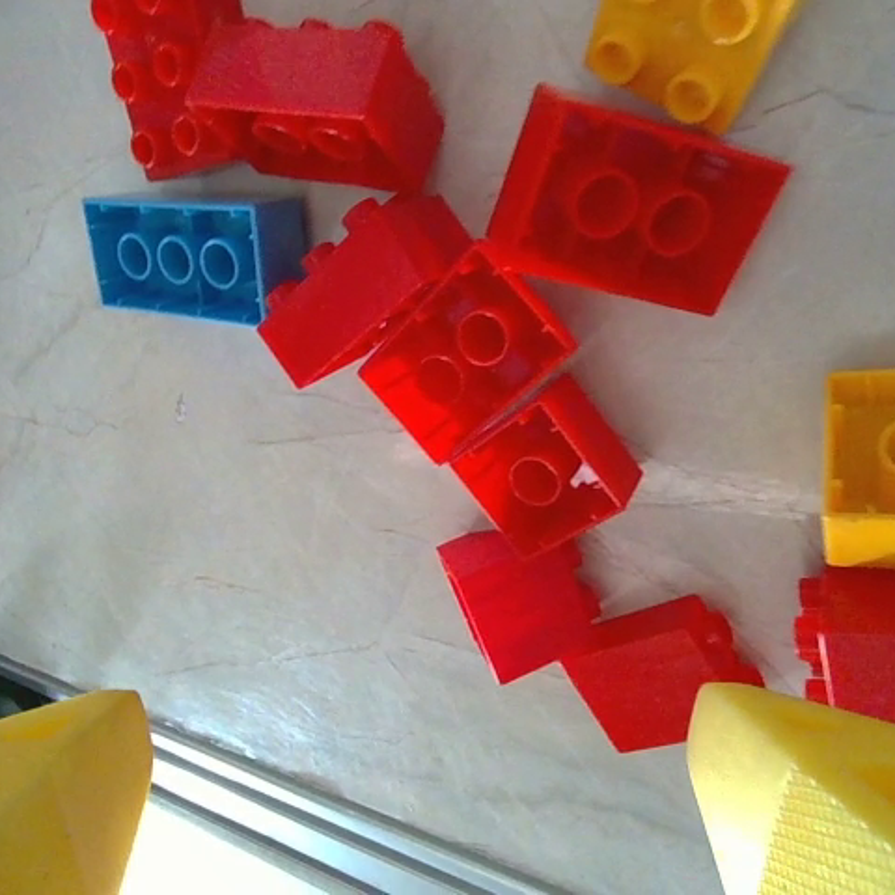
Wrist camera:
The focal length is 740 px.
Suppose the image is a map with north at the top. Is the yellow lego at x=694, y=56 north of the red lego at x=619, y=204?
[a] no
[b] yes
[b] yes
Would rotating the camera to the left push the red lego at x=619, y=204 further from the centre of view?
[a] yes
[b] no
[a] yes
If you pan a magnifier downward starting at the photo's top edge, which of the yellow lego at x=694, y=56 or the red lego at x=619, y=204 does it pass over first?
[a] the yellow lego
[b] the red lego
[a] the yellow lego
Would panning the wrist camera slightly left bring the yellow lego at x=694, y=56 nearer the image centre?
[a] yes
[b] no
[b] no
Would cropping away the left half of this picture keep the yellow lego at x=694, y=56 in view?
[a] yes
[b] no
[a] yes
